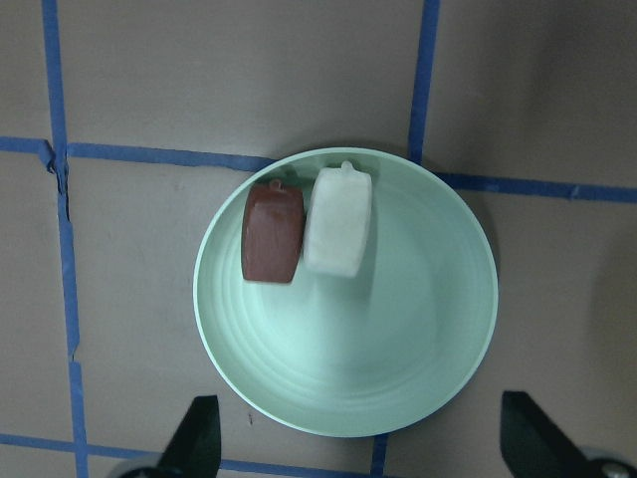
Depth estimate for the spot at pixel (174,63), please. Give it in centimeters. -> Approximately 29.3 cm.
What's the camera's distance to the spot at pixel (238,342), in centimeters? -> Approximately 32.5 cm.
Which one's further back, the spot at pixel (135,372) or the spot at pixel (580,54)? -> The spot at pixel (135,372).
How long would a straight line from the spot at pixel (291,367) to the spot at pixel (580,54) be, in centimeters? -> Approximately 27.9 cm.
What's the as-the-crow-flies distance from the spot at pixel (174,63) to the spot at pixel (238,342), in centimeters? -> Approximately 19.0 cm.
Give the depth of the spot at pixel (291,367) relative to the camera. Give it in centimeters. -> Approximately 33.5 cm.
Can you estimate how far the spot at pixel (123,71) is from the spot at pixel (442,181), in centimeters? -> Approximately 21.3 cm.
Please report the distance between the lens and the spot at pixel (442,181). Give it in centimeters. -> Approximately 27.6 cm.
